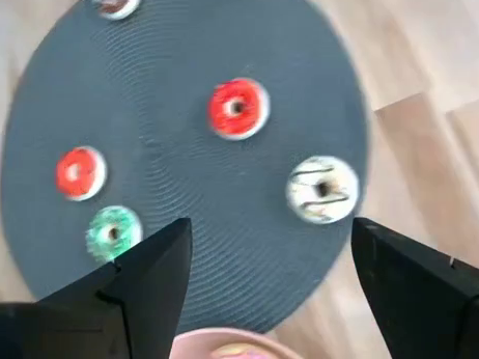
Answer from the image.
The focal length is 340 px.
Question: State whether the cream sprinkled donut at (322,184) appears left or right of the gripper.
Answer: right

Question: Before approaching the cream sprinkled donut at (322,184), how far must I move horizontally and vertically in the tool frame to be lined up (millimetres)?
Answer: 44 right, 36 down

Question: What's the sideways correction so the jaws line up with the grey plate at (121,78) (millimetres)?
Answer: 132 left

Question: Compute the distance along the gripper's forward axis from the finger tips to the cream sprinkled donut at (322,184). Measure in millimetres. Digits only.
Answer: 130

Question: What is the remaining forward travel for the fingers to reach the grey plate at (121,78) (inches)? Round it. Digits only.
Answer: 10

